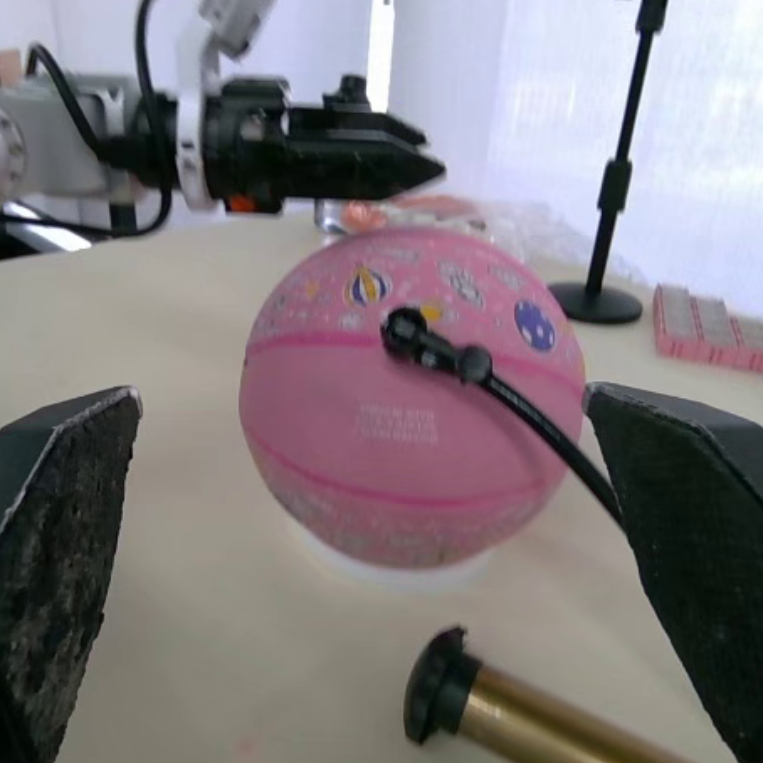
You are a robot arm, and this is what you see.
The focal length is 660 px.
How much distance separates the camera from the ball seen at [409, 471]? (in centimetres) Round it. The depth is 28 cm.
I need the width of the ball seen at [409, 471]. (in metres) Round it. Somewhere near 0.16 m.
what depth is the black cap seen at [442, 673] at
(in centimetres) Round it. That's 26 cm.
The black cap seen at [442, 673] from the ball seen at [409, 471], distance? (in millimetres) I'd say 81 mm.
